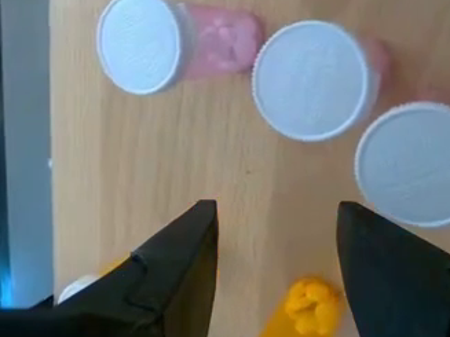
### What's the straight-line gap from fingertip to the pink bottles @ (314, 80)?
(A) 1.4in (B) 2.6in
(A)

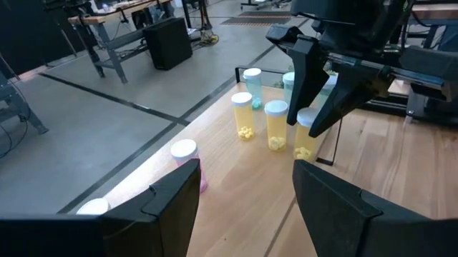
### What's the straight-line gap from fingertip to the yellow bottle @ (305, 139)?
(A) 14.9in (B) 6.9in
(B)

